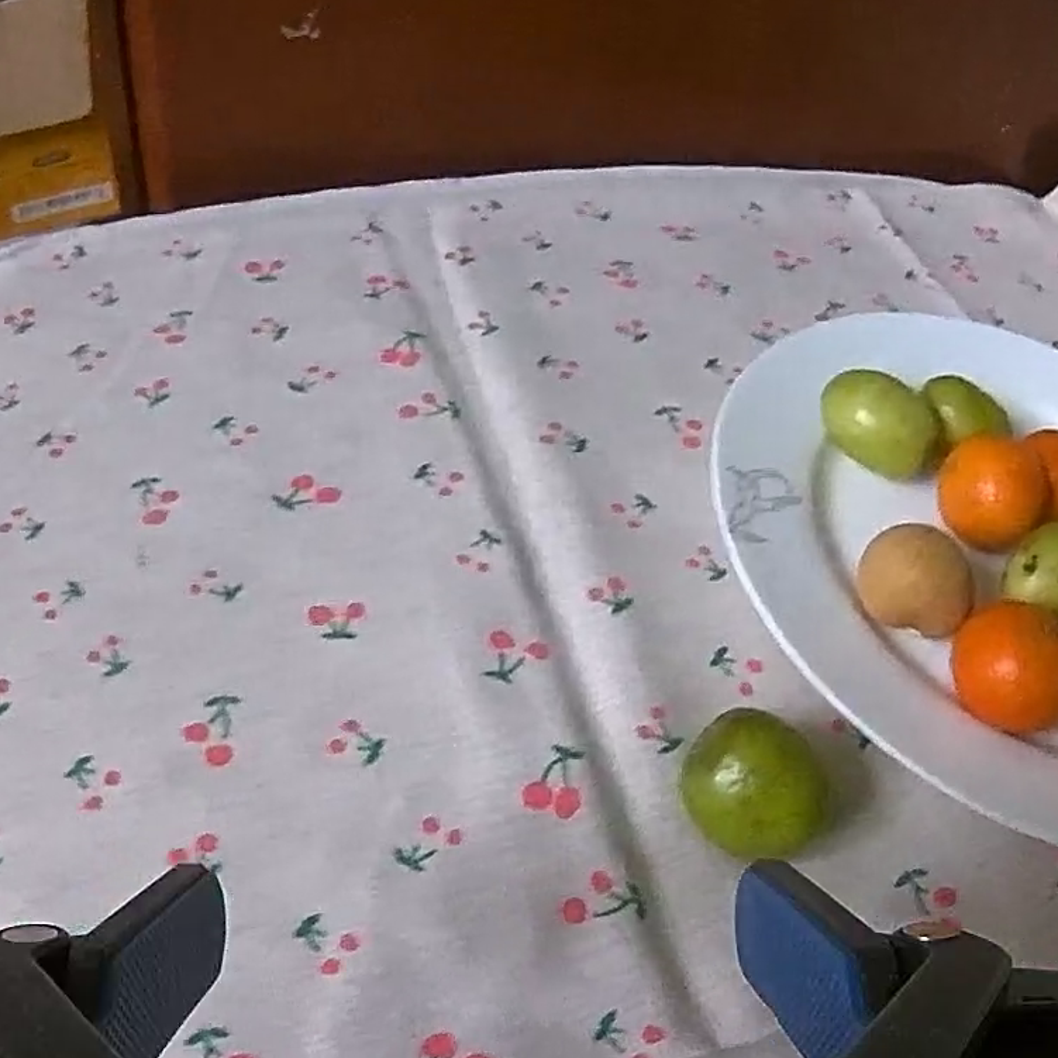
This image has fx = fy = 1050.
### Which way could the green fruit at pixel (751, 782) slide in the image and risk hitting the brown fruit at pixel (916, 578), right or left?
A. left B. right
B.

### Imagine arms parked at each side of the frame. Which arm, right or left, would need to stretch less to reach the green fruit at pixel (751, 782)?
A. left B. right
B.

### Which thirds line would the brown fruit at pixel (916, 578) have to cross the centre of the frame to reach: left or right?
A. right B. left
B.

### If this photo were rotated 90 degrees clockwise, would the white plate at pixel (799, 509) end up nearer the top or bottom?
A. top B. bottom
B.

